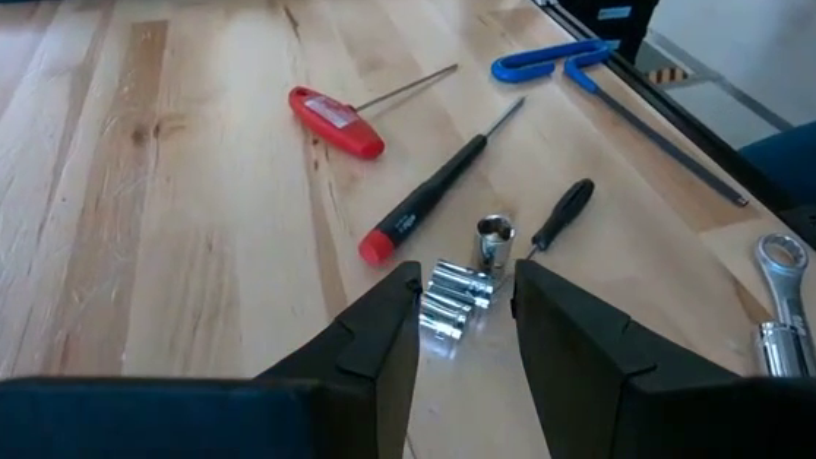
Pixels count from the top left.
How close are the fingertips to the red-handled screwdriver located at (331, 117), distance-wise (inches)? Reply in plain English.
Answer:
7.4 inches away.
